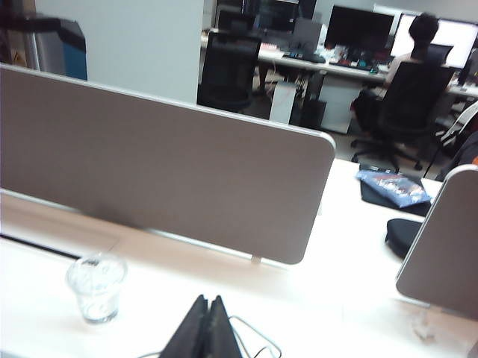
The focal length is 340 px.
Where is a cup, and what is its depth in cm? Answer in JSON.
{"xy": [95, 277], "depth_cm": 55.8}
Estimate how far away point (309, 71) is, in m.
3.73
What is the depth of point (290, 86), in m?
3.59
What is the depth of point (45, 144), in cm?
76.4
